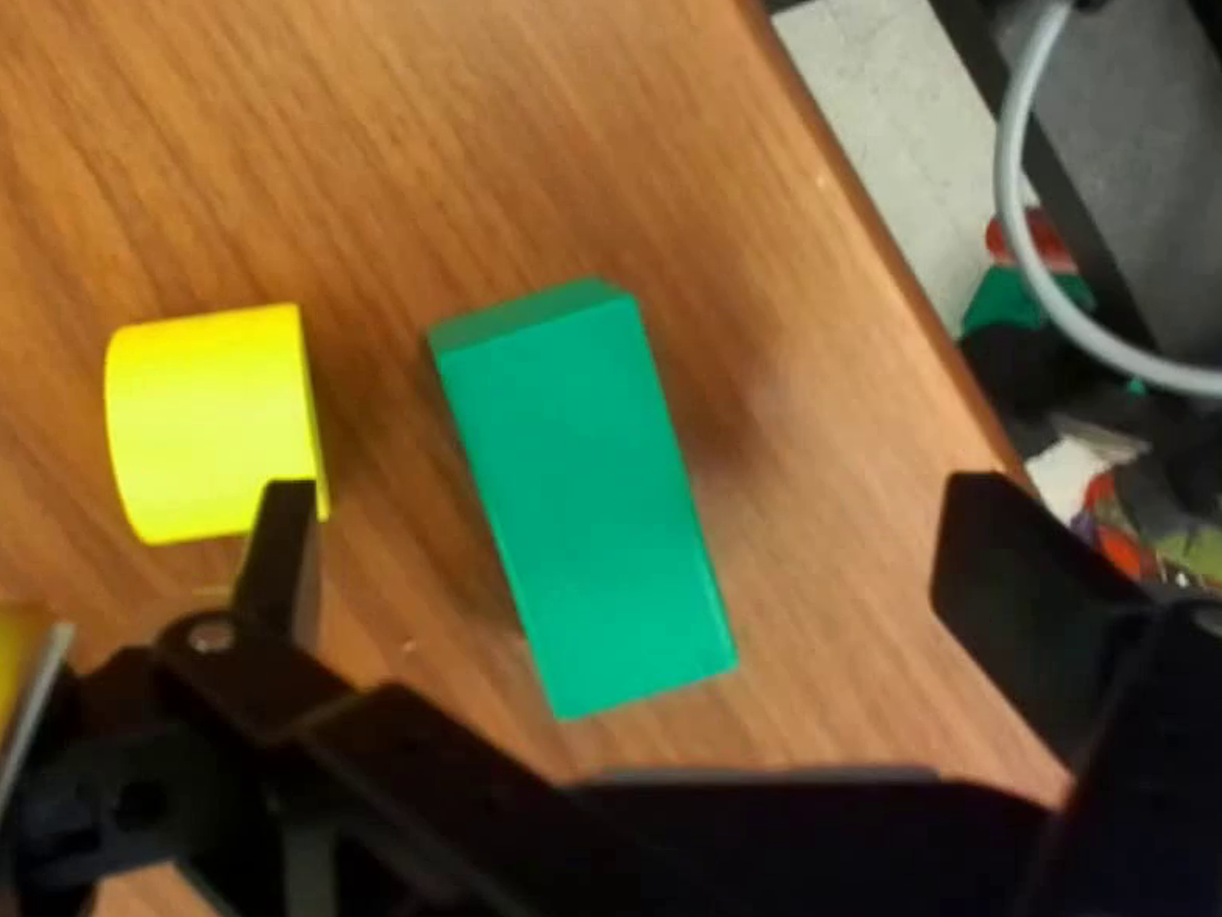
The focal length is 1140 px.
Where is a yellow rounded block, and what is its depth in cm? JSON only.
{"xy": [209, 426], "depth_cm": 18.0}
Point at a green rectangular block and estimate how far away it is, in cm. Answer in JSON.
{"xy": [588, 510], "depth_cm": 17.6}
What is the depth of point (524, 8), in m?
0.193
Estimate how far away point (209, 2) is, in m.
0.191
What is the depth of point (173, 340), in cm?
18.4
